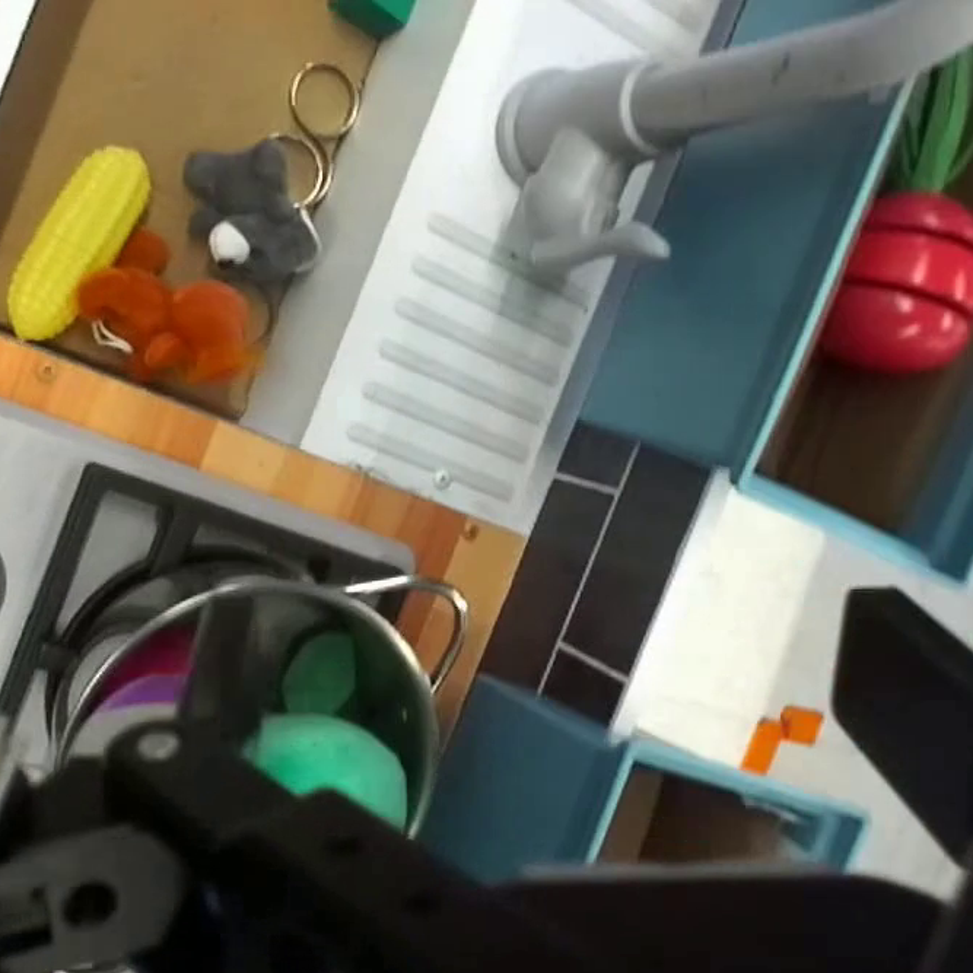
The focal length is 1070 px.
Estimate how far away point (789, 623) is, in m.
0.491
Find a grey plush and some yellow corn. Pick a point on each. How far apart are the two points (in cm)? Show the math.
Grey plush: at (238, 180), depth ≈ 46.7 cm
Yellow corn: at (75, 245), depth ≈ 44.0 cm
Difference in the image plane ≈ 7.3 cm
Depth difference = 46.7 − 44.0 = 2.7 cm
Straight-line distance = √(difference in the image plane² + depth difference²) = √(7.3² + 2.7²) = 7.8 cm
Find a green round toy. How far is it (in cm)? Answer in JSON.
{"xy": [315, 753], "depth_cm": 35.0}
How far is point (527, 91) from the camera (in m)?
0.438
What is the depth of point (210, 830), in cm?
9.5
